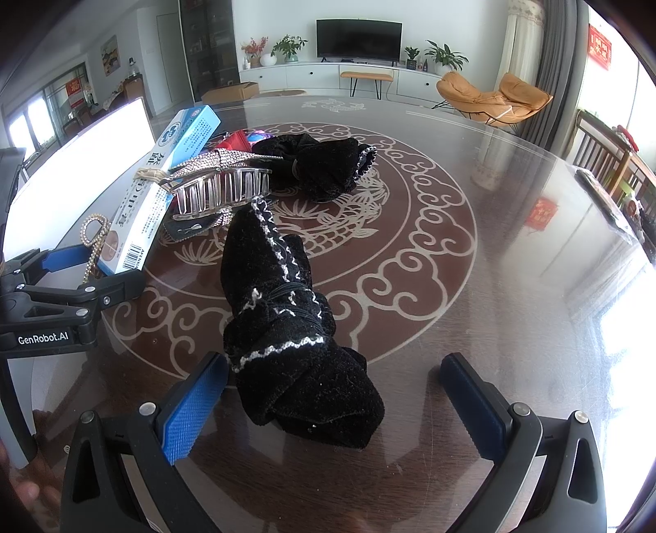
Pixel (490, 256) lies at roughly 0.154 metres from the camera.
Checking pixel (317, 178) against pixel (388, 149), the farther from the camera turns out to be pixel (388, 149).
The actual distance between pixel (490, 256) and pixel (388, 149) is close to 0.164 metres.
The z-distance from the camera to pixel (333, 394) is 0.073 metres.
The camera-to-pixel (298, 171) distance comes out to 0.167 metres.
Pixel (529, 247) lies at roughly 0.160 metres from the camera.
